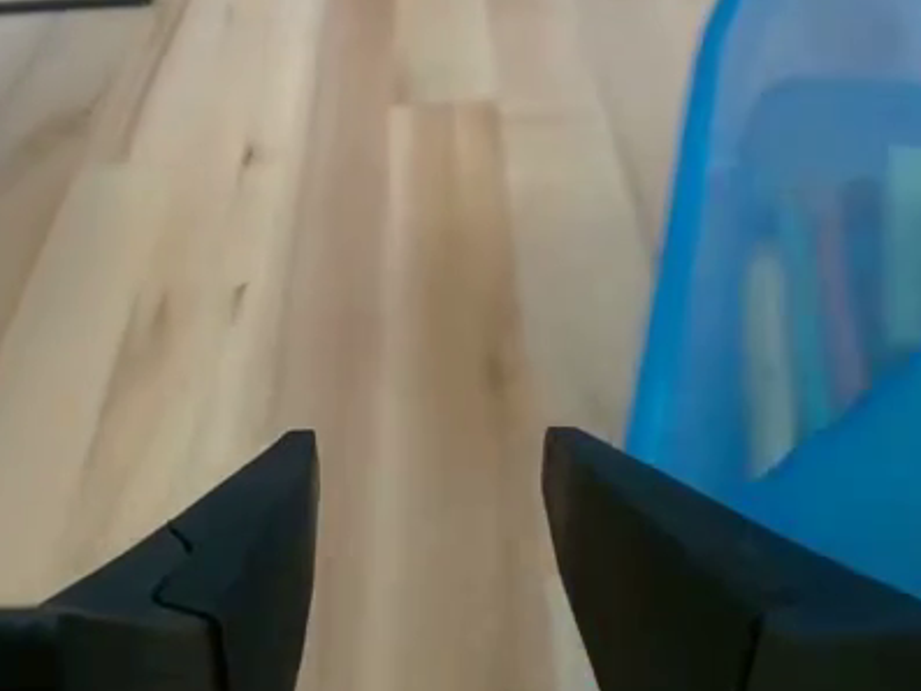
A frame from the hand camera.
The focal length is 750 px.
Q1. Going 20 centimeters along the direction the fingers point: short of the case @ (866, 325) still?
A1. no

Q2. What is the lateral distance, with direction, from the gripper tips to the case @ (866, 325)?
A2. right 13.8 centimeters

